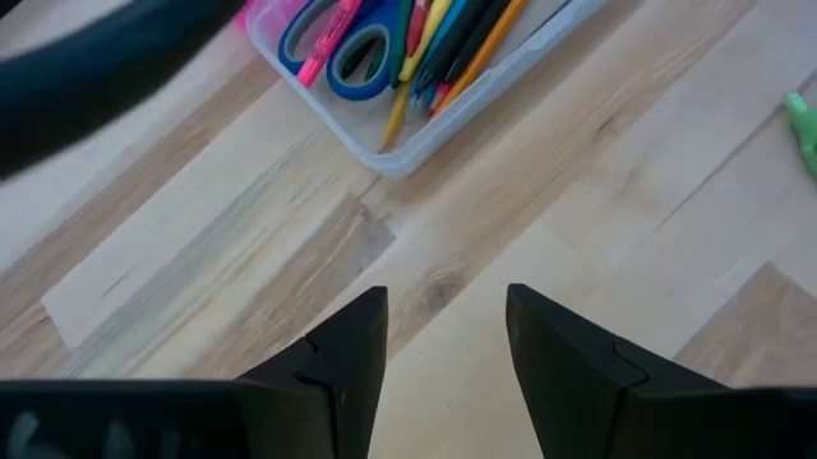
Distance from the jaw tips to the red pen @ (x=418, y=26) along the approach axis? Approx. 0.149 m.
The green marker @ (x=795, y=106) right of the gripper? (yes/no) Yes
What distance is the pink marker @ (x=319, y=59) from the camera at? Approximately 0.227 m.
How far does the pink marker @ (x=319, y=59) sit to either side of the jaws? Should be 0.061 m to the left.
if the hand moves 0.19 m straight ahead, does it still fall short of the green marker @ (x=795, y=106)
(yes/no) No
How far sideways must you move the gripper to be aligned with the red pen @ (x=418, y=26)? That's 0.007 m to the left.
